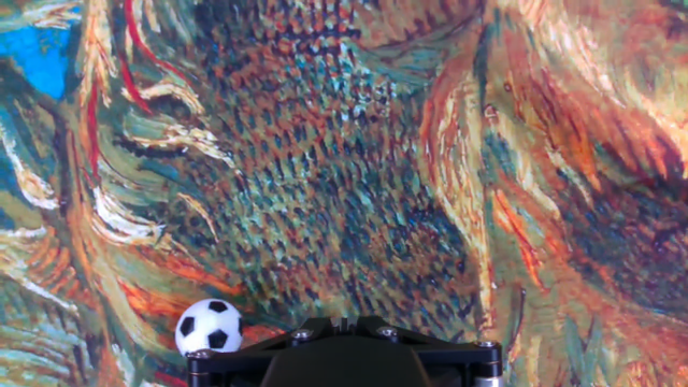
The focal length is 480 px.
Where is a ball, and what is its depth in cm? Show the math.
Location: (209, 329)
Edges: (176, 328), (242, 323)
Size in pixels = √((242 − 176)² + (328 − 323)²) = 66 px
Real size ≈ 3.3 cm
Distance = focal length × real size / size in pixels = 480 × 3.3 / 66 = 24.0 cm
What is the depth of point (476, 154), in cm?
29.1
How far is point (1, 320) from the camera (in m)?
0.29
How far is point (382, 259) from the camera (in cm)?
29.3
